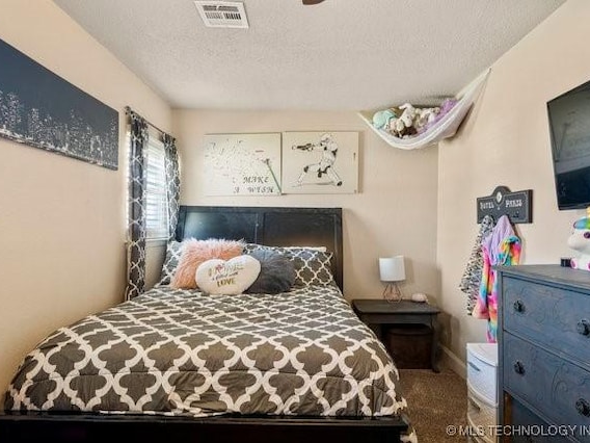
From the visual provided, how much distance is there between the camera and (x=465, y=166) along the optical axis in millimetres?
2967

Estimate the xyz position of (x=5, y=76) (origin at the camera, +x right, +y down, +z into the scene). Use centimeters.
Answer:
(-130, -65, 165)

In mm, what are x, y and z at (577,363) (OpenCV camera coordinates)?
(945, 475, 1186)

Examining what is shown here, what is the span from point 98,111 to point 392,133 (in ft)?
7.82

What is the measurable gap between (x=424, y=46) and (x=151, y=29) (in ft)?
5.58

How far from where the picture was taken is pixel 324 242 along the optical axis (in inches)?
139

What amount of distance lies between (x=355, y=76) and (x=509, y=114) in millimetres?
1116

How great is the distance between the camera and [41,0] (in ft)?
6.23

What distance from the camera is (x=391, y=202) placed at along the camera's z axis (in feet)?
11.9

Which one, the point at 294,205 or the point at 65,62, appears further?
the point at 294,205

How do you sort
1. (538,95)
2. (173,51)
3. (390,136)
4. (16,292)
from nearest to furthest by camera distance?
1. (16,292)
2. (538,95)
3. (173,51)
4. (390,136)

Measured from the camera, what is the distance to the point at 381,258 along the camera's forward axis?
3547mm

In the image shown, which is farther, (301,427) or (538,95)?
(538,95)

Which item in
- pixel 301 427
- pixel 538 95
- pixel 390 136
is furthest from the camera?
pixel 390 136

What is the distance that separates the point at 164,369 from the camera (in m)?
1.53

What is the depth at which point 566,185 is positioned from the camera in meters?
1.72

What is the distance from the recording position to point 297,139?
364 centimetres

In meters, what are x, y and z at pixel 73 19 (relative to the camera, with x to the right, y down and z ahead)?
(-1.29, -1.17, 2.13)

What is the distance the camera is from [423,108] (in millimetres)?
3373

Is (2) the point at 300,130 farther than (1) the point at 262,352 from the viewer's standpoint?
Yes

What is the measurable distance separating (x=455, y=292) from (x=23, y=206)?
3.13m

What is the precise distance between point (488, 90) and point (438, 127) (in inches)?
18.0

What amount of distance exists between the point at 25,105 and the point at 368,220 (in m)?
2.81
